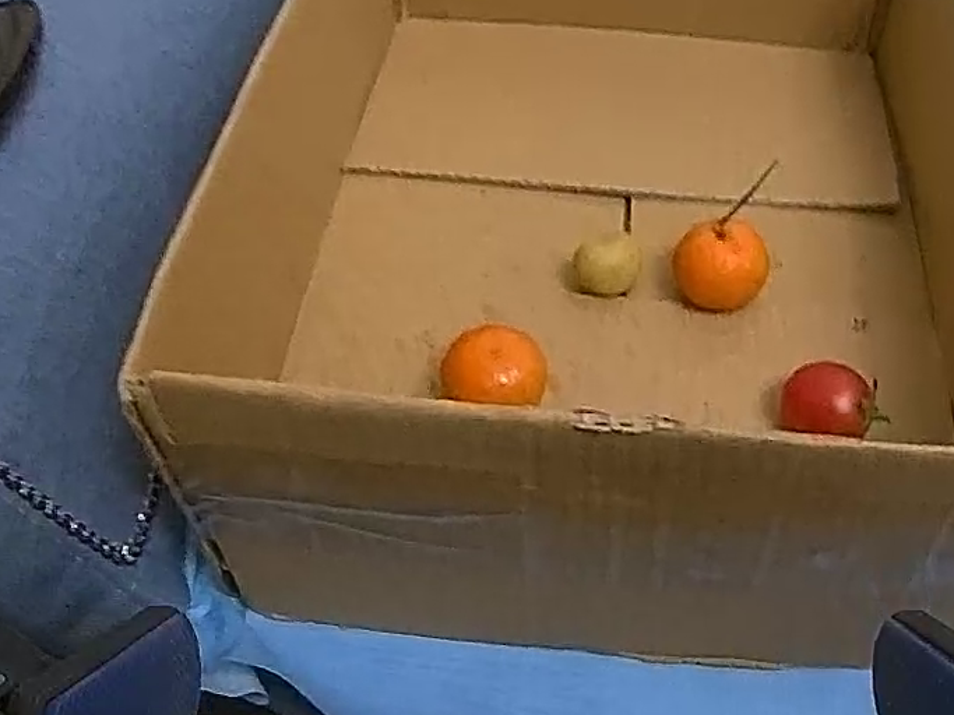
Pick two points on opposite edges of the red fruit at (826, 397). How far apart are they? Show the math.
Physical size ≈ 3.5 cm
Edges: (780, 393), (874, 403)
Size in pixels = √((874 - 780)² + (403 - 393)²) = 95 px
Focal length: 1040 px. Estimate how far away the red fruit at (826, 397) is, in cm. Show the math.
Depth = focal length × physical size / size in pixels = 1040 × 3.5 / 95 = 38.3 cm
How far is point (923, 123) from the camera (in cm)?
44.4
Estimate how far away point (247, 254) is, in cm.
36.8
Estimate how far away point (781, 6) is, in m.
0.517
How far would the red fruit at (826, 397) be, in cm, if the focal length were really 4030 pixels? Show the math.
Depth = focal length × physical size / size in pixels = 4030 × 3.5 / 95 = 148.5 cm
